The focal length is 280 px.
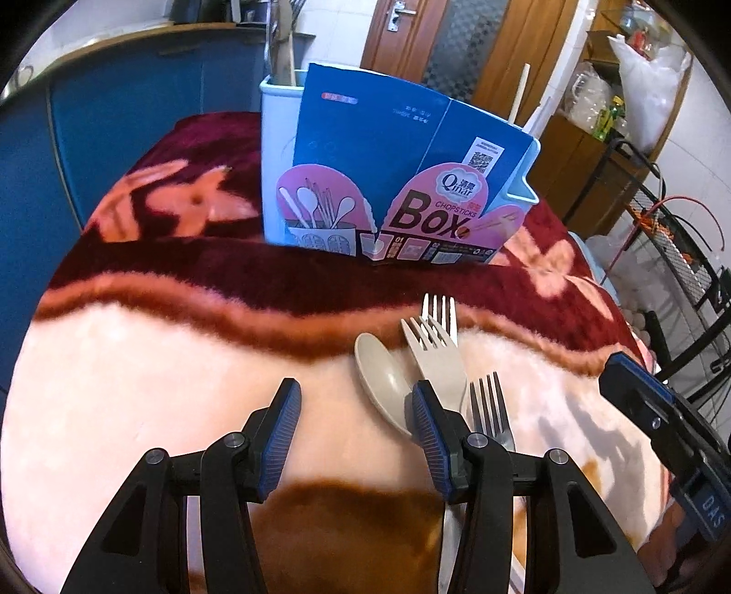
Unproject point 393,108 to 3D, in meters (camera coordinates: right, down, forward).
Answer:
(0.015, -0.091, 0.101)

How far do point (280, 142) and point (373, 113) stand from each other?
0.157ft

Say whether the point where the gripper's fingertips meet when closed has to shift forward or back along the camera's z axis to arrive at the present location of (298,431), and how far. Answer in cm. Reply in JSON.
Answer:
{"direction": "back", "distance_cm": 2.0}

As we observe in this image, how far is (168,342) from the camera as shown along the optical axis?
0.386 ft

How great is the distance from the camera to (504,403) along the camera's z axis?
131 millimetres

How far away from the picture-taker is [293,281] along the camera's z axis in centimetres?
15.4

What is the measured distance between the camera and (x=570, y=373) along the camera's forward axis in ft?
0.524

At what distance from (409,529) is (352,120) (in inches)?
7.11

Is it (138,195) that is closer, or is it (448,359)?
(448,359)

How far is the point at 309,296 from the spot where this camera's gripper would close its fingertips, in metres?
0.055

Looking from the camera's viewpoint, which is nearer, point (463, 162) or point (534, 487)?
point (534, 487)

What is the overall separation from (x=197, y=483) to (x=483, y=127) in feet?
0.601

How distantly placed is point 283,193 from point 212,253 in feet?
0.190

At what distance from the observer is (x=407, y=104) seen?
99mm

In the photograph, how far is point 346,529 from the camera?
0.089 m

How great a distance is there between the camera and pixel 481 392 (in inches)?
5.23

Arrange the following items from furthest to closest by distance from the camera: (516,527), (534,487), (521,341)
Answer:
1. (521,341)
2. (516,527)
3. (534,487)

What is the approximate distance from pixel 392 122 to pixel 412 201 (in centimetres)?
4.6

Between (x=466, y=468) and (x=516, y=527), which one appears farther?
(x=516, y=527)

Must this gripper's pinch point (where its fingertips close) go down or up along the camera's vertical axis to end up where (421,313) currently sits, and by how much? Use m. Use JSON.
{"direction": "up", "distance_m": 0.034}

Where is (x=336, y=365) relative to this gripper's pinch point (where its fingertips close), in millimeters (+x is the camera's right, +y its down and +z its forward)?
(-11, -9, 2)

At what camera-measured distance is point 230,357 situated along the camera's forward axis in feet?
0.401

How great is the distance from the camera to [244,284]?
0.146m

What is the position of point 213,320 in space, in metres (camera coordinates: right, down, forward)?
(-0.074, 0.004, 0.130)

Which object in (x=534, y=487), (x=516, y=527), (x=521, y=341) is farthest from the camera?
(x=521, y=341)

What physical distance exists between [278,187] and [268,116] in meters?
0.041

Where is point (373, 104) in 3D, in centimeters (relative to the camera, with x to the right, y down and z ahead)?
(0.6, -9.1, 10.0)
